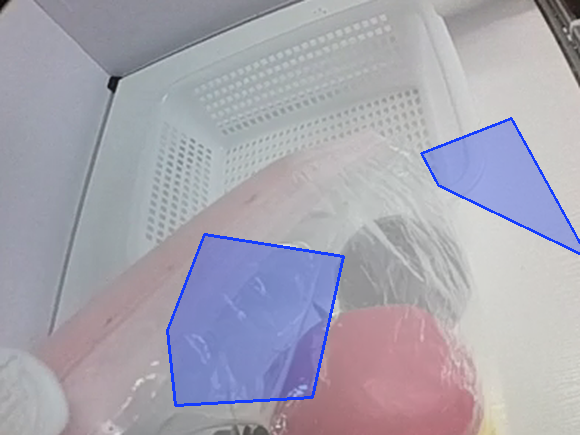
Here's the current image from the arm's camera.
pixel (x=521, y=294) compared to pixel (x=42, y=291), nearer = Pixel (x=521, y=294)
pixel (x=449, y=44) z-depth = 425 millimetres
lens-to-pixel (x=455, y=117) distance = 396 millimetres
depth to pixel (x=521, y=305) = 394 millimetres
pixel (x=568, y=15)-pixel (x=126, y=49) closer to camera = Pixel (x=568, y=15)
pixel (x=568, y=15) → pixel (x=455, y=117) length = 248 millimetres
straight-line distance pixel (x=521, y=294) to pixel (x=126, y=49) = 784 millimetres
